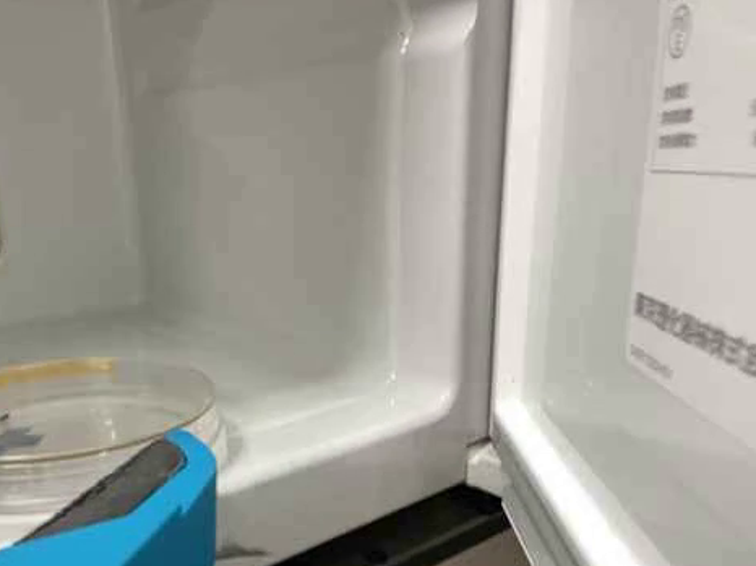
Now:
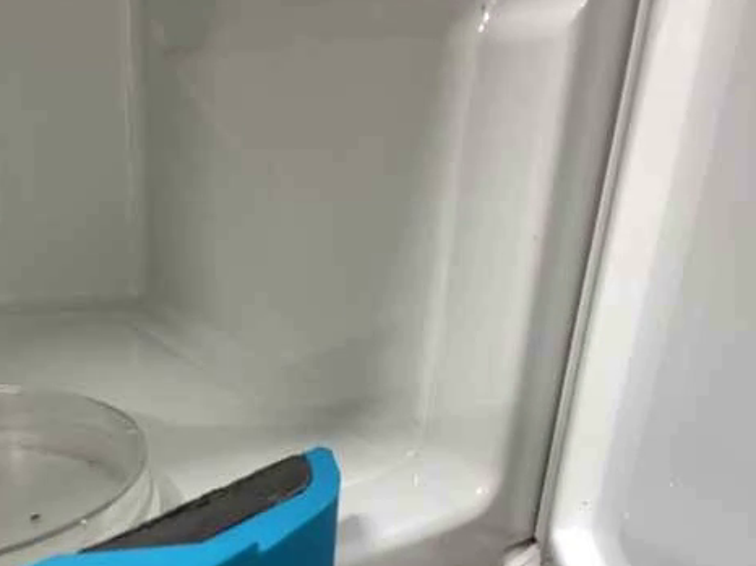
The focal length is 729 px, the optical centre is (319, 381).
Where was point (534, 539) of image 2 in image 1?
[489, 437]
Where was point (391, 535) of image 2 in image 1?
[378, 435]
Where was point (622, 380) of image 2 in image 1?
[528, 290]
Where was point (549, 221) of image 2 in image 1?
[468, 187]
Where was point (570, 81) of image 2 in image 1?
[469, 84]
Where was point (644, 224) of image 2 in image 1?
[528, 177]
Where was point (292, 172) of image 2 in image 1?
[269, 177]
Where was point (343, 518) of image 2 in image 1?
[340, 427]
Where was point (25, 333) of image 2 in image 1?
[51, 339]
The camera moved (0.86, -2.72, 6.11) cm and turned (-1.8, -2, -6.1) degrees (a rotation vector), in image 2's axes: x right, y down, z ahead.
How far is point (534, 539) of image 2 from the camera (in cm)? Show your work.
Same point in image 1: (489, 437)
Lens distortion: small
With the camera's turn undone = (489, 437) rotated by (1.8, 2, 6.1) degrees = (510, 434)
Disparity in y = 434 - 539 = -105 px
Pixels from centre = 434 - 381 = 53 px
Depth = (focal length · move down - pixels from centre · move ahead) / disparity = (729 · (-2.72) - 53 · 6.11) / (-105) = (-1982.88 - 323.83) / (-105) = -2306.71 / (-105) = 22.0 cm
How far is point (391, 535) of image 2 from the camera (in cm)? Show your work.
Same point in image 1: (378, 435)
Lens distortion: small
With the camera's turn undone = (378, 435) rotated by (1.8, 2, 6.1) degrees = (399, 420)
Disparity in y = 420 - 535 = -115 px
Pixels from centre = 420 - 381 = 39 px
Depth = (focal length · move down - pixels from centre · move ahead) / disparity = (729 · (-2.72) - 39 · 6.11) / (-115) = (-1982.88 - 238.29) / (-115) = -2221.17 / (-115) = 19.3 cm
